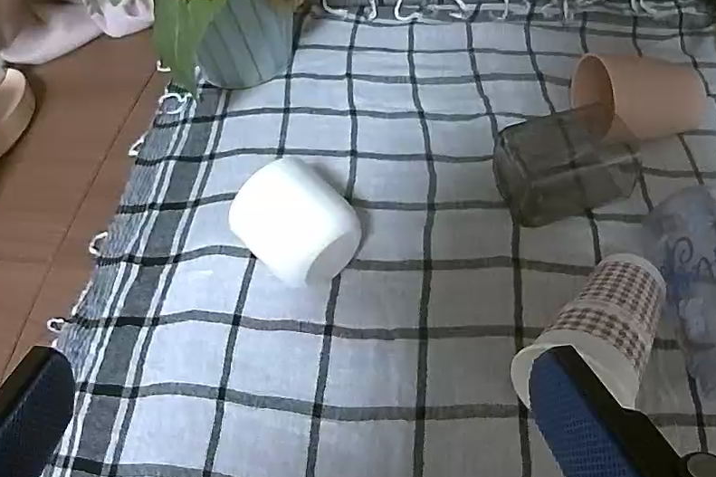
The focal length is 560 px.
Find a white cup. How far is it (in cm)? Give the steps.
Pixel: (285, 213)
Edges: (250, 178), (341, 269)
Apparent span = √((341 − 250)² + (269 − 178)²) = 129 px
Actual span ≈ 8.2 cm
Depth = focal length × actual span / apparent span = 560 × 8.2 / 129 = 35.6 cm
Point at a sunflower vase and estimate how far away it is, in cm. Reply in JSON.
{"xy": [244, 50], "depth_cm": 49.9}
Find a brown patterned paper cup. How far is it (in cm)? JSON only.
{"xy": [612, 319], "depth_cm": 24.6}
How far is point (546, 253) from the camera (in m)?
0.352
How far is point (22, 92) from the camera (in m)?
0.554
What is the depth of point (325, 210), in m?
0.336
